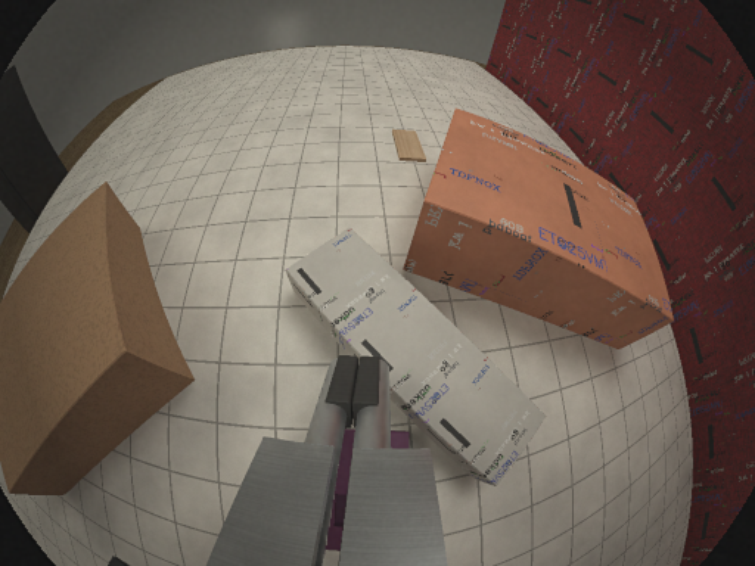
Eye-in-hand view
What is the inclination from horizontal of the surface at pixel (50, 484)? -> 90°.
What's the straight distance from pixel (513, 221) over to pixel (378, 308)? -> 10.2 centimetres.
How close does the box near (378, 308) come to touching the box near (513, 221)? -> 2.1 centimetres.
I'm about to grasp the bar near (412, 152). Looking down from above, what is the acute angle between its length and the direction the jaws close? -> 84°.
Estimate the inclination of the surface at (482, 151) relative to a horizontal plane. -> 0°.
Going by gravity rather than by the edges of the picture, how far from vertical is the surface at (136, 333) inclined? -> 0°.
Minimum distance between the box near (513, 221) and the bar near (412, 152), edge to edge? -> 1.5 centimetres.
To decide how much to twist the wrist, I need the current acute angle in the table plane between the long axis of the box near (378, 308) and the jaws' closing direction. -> 45°.
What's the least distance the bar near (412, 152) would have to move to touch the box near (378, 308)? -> 14.6 centimetres.
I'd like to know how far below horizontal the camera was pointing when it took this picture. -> 61°.
